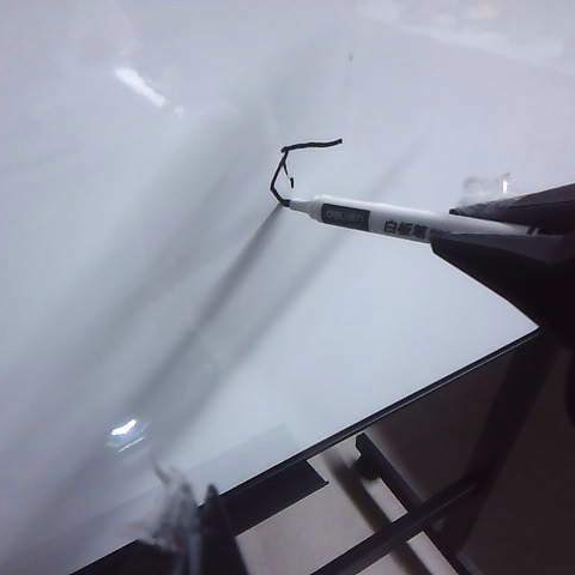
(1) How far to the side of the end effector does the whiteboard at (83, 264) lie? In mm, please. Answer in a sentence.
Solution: To line the gripper up with the whiteboard at (83, 264), it needs to move 75 mm to the left.
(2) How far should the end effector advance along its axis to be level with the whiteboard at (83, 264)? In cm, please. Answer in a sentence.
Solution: Ignoring sideways offset, the whiteboard at (83, 264) is ahead of the fingertips along the tool axis by 17.8 cm.
